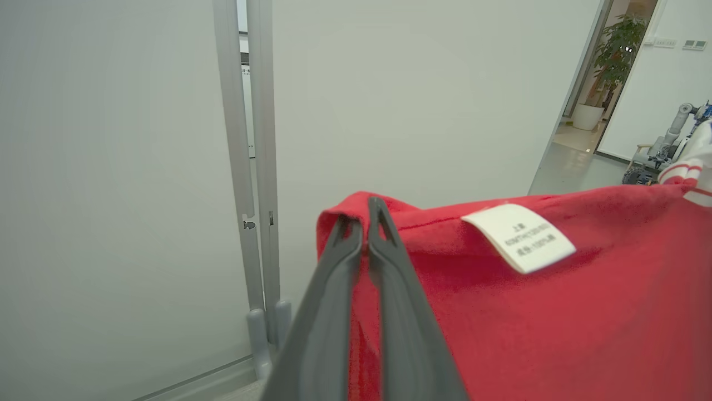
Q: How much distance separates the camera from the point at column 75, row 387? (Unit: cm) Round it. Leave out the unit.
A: 52
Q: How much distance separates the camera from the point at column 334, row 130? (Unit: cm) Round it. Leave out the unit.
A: 56
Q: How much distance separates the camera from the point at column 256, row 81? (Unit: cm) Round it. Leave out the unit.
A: 45
